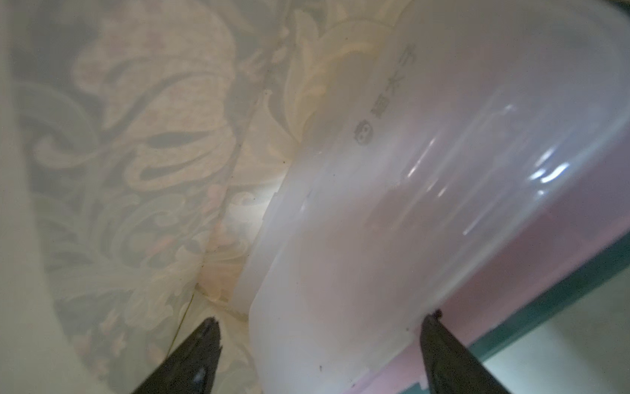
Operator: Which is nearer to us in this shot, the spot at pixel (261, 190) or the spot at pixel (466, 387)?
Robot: The spot at pixel (466, 387)
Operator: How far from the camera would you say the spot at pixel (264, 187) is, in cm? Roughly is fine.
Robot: 17 cm
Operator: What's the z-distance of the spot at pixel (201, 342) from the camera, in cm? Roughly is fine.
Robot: 8 cm
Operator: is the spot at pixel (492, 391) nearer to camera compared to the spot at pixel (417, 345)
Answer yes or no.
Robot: Yes
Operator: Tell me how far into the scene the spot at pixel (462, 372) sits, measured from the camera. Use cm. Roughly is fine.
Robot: 7 cm
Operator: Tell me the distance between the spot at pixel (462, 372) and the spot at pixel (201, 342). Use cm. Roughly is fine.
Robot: 8 cm
